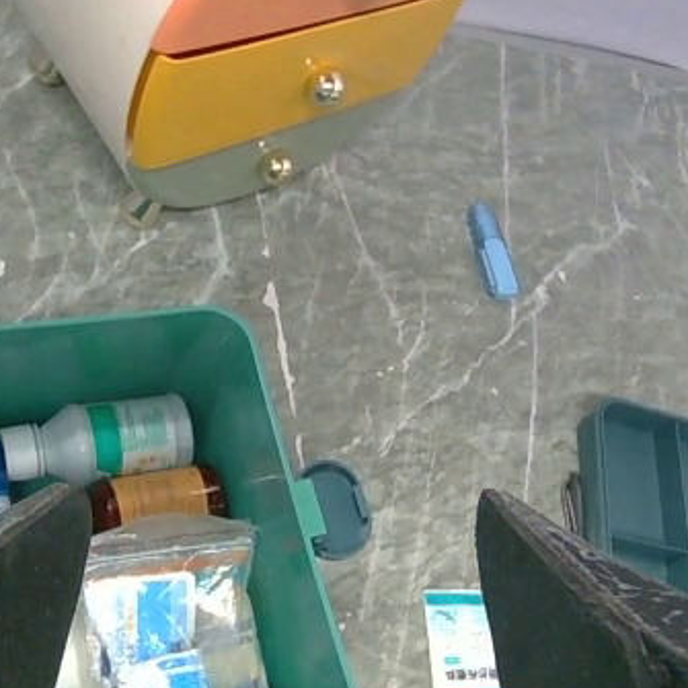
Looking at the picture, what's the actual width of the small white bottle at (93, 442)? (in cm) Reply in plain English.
3.9 centimetres

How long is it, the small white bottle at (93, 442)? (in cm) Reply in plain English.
Looks like 9.8 centimetres.

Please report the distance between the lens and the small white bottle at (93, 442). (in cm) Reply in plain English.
That's 42.6 centimetres.

